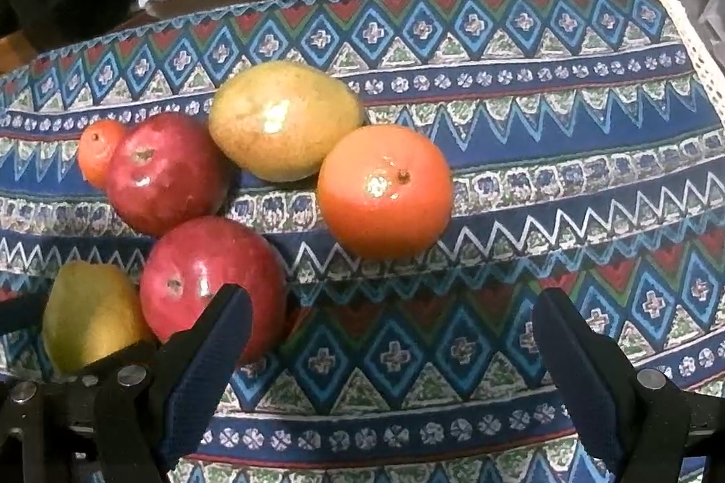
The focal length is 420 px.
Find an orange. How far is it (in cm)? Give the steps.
Position in the image: (384, 192)
Endpoints: (316, 192), (453, 192)
Apparent size = 453 − 316 = 137 px
Real size ≈ 6.4 cm
Depth = focal length × real size ÷ apparent size = 420 × 6.4 ÷ 137 = 19.6 cm
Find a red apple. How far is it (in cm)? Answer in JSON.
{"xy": [167, 177], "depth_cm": 18.7}
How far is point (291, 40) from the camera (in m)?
0.275
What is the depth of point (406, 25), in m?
0.276
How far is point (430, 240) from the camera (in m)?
0.194
